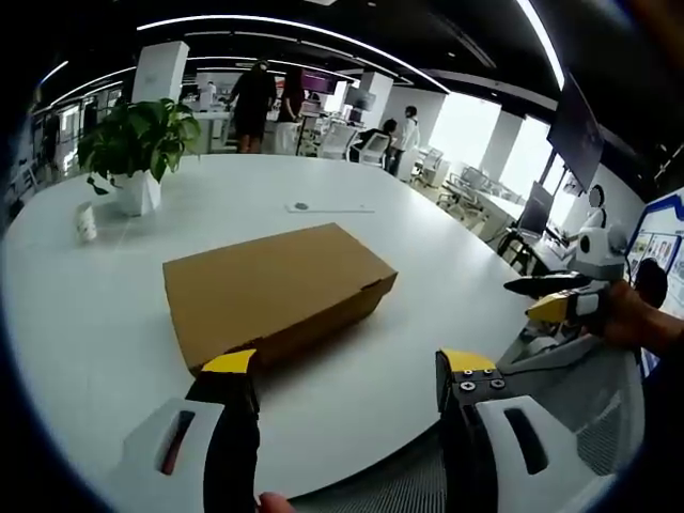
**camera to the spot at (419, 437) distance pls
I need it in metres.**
The spot at (419, 437) sits 0.22 metres from the camera.

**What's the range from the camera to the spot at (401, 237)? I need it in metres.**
From where the picture was taken, the spot at (401, 237) is about 0.64 metres away.

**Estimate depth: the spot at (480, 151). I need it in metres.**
The camera sees the spot at (480, 151) at a depth of 4.19 metres.

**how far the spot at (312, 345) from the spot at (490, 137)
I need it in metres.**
Measured in 3D, the distance from the spot at (312, 345) to the spot at (490, 137) is 5.62 metres.

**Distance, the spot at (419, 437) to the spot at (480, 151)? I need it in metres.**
The distance separating the spot at (419, 437) and the spot at (480, 151) is roughly 5.59 metres.

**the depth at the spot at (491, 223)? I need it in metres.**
The spot at (491, 223) is at a depth of 2.20 metres.

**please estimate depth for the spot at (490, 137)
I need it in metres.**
The spot at (490, 137) has a depth from the camera of 3.92 metres.

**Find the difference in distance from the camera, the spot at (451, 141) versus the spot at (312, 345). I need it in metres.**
How much farther the spot at (451, 141) is than the spot at (312, 345) from the camera: 4.40 metres.

